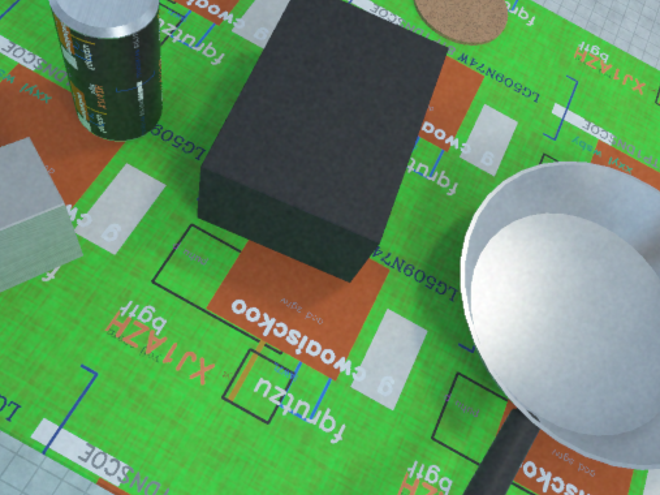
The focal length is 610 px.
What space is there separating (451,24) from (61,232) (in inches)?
16.27

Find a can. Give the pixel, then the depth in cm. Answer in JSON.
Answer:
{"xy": [110, 44], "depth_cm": 37.5}

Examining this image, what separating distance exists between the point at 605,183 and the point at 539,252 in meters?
0.080

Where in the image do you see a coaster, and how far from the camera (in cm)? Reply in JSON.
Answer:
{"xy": [460, 4], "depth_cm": 61.4}

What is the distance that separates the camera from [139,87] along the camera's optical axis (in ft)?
1.391

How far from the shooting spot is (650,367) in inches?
19.64

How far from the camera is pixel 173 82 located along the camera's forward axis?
50.7cm

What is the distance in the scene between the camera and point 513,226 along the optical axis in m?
0.523

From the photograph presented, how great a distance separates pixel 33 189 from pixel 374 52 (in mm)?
261

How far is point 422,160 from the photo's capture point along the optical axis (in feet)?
1.750

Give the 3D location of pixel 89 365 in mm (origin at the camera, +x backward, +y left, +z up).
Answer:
(-404, 161, -79)

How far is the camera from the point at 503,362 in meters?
0.471

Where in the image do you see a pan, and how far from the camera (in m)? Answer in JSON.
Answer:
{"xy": [589, 331], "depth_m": 0.499}

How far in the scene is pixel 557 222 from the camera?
535mm

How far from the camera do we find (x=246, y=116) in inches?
16.47

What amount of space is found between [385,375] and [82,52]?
299mm

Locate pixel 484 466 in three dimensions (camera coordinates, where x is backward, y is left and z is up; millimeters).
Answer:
(-390, -98, -139)
